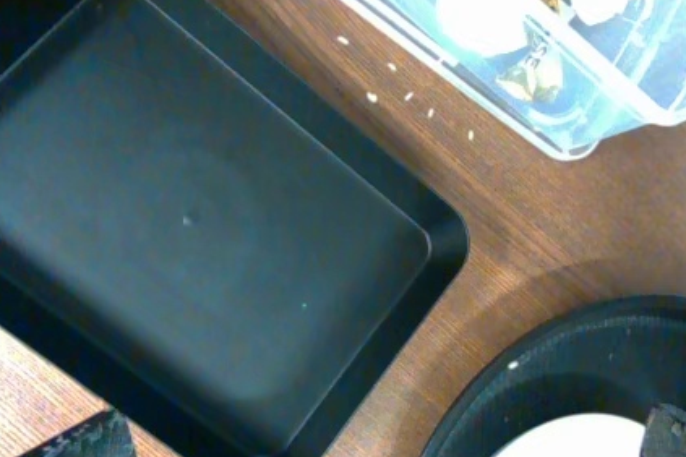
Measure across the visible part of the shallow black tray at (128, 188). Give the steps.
Physical size ≈ 20.3 cm
Edge pixels: (40, 351), (262, 49)
Size in the image = sqrt((262 - 40)^2 + (351 - 49)^2) = 375 px
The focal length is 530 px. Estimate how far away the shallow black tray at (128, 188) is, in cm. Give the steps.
Depth = focal length * physical size / size in the image = 530 * 20.3 / 375 = 28.7 cm
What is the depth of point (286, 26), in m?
0.326
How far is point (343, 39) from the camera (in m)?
0.334
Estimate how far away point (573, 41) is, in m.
0.250
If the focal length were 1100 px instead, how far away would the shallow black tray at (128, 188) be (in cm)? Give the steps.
Depth = focal length * physical size / size in the image = 1100 * 20.3 / 375 = 59.5 cm
